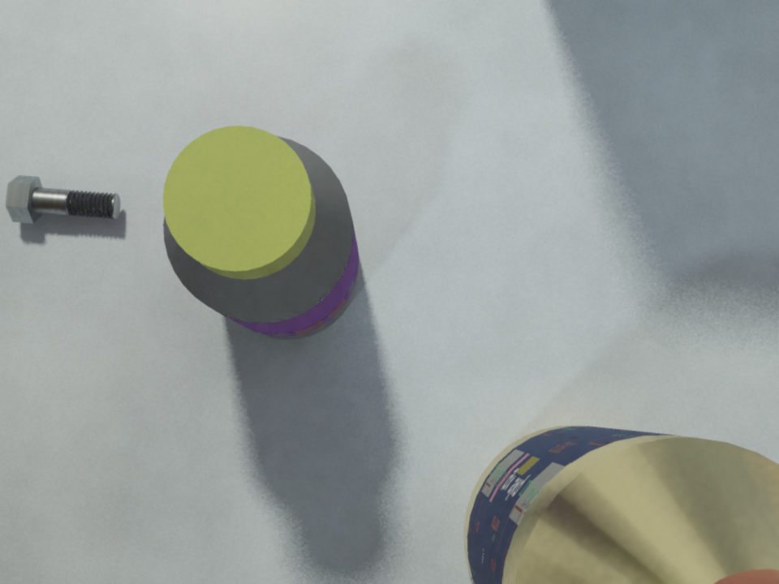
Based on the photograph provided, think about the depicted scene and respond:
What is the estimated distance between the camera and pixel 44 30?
31.0cm

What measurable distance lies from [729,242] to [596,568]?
0.545ft

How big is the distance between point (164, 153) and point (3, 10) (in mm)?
69

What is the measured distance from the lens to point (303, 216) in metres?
0.199

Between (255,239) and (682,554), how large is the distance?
0.100 meters

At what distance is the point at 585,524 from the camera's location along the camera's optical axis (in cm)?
17.3

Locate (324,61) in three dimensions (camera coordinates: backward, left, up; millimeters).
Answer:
(-309, 20, 72)

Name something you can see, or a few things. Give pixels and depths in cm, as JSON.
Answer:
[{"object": "bolt", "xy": [56, 201], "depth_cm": 29.4}]

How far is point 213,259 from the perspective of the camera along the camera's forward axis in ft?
0.651

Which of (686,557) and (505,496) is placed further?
(505,496)

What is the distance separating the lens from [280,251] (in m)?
0.199

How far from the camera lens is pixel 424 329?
0.984 ft

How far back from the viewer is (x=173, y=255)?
22.6 centimetres

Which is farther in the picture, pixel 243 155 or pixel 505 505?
pixel 505 505

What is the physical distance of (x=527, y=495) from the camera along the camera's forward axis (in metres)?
0.207

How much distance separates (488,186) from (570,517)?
14.8cm

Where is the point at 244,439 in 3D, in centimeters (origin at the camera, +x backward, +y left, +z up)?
(-29.6, 4.3, -4.4)
